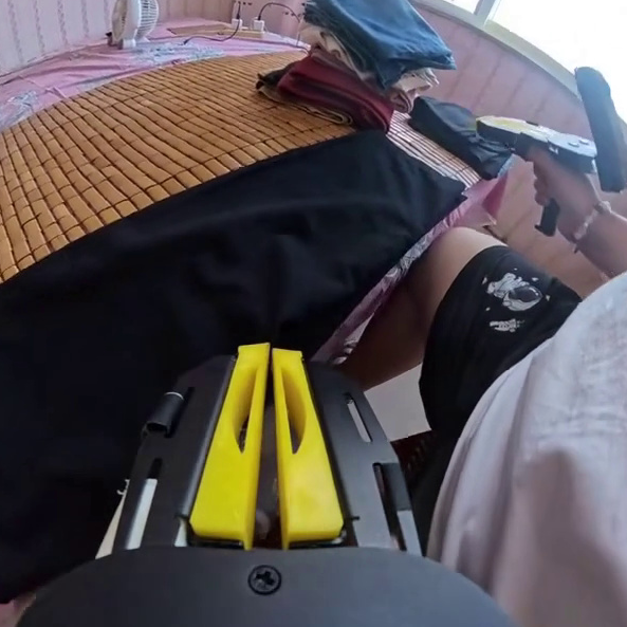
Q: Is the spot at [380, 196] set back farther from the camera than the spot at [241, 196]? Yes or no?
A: Yes.
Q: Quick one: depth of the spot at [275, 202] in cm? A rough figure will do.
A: It's roughly 38 cm from the lens.
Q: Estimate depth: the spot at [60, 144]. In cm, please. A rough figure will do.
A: Estimated at 40 cm.
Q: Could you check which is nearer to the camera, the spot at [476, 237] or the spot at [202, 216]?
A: the spot at [202, 216]
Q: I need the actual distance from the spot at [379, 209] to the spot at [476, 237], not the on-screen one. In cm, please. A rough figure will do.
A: 16 cm
